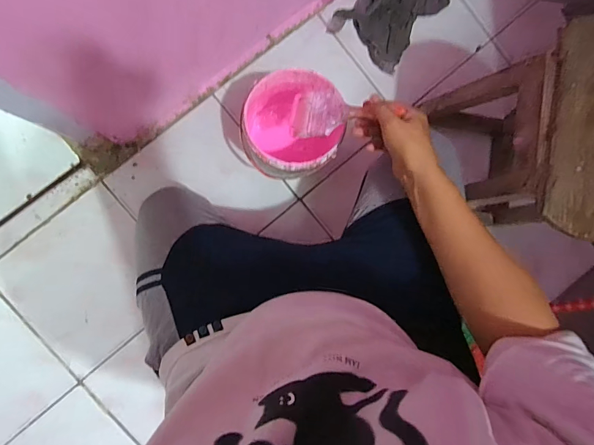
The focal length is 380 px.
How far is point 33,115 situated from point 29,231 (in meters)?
0.348

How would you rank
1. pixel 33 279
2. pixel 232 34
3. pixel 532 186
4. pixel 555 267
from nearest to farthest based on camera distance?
pixel 532 186
pixel 232 34
pixel 33 279
pixel 555 267

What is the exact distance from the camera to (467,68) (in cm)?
87.4

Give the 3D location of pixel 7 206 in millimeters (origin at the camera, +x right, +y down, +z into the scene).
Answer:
(-601, -32, 777)

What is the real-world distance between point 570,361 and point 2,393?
0.980 meters

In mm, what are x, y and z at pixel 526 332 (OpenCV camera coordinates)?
(237, 114, 388)

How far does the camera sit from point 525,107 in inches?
20.60

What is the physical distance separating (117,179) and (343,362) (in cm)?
66.9

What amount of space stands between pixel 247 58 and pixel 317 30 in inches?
6.88

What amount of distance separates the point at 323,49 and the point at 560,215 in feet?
1.980

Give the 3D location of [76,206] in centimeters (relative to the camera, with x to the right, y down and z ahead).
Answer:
(-46.9, -3.4, 79.6)

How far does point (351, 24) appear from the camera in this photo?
85.4cm

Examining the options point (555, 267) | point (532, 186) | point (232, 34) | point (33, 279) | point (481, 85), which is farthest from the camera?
point (555, 267)

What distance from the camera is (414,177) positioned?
18.52 inches

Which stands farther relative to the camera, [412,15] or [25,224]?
[412,15]

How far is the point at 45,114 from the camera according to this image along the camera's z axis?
0.556 metres

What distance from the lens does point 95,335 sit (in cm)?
80.6

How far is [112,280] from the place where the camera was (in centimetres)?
81.4

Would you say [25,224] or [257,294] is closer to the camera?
[257,294]

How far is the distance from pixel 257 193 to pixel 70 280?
0.440 m

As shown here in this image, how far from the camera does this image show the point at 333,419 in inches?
11.76

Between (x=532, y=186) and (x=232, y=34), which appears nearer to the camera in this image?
(x=532, y=186)

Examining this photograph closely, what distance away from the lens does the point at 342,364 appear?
1.098 feet
